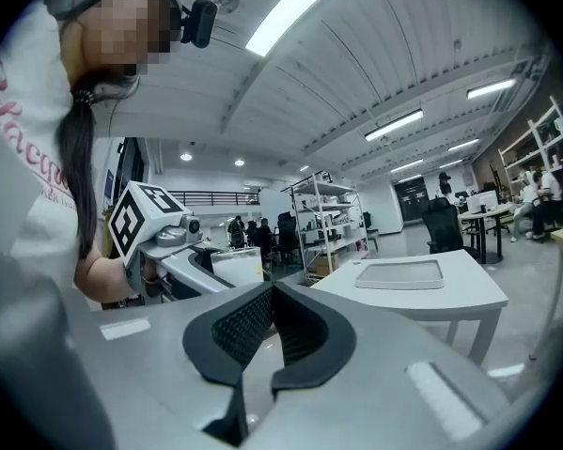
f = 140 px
1. Is the tray farther from the camera than the point at (x=283, y=239), or is it the other way around?
The point at (x=283, y=239)
2. Which is closer to the camera if you compare the point at (x=299, y=137) and the point at (x=348, y=96)?
The point at (x=348, y=96)
3. The point at (x=329, y=151) vs the point at (x=384, y=113), which is nearer the lens?
The point at (x=384, y=113)
